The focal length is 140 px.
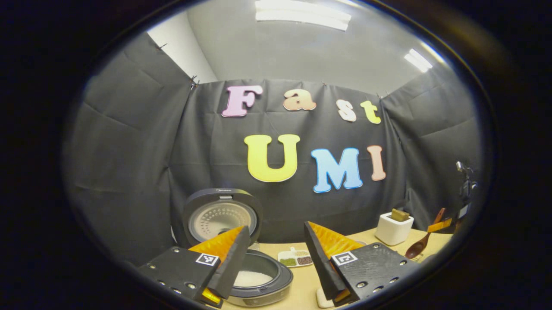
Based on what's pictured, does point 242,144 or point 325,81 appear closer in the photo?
point 242,144

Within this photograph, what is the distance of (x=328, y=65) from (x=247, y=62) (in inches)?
64.74

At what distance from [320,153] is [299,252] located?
2.270 feet

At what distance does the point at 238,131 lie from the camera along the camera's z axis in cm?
91.0

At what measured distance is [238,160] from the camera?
33.06 inches

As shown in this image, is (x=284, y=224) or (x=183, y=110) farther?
(x=183, y=110)

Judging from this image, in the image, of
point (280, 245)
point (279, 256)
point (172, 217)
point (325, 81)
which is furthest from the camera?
point (325, 81)

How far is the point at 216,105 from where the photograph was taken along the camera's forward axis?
0.975 m

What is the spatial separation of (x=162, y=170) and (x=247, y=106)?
817 mm

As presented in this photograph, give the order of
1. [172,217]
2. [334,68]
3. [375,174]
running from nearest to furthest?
[172,217]
[375,174]
[334,68]

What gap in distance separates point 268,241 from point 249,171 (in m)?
0.526

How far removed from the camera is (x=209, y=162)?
82.3 cm

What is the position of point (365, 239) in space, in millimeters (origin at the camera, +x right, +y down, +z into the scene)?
(505, 531, 505)

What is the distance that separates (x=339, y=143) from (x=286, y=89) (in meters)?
0.696

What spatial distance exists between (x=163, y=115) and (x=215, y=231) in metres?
0.920

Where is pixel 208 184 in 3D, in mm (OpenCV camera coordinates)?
(-412, 205, 773)

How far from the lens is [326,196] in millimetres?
798

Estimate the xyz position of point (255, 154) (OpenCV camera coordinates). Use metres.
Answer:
(-0.124, -0.009, 0.850)

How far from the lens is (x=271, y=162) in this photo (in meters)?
0.851

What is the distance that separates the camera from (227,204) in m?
0.337

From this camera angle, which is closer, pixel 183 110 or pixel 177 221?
pixel 177 221

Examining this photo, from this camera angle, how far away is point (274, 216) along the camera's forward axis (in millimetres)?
751

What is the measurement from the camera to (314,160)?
0.869m
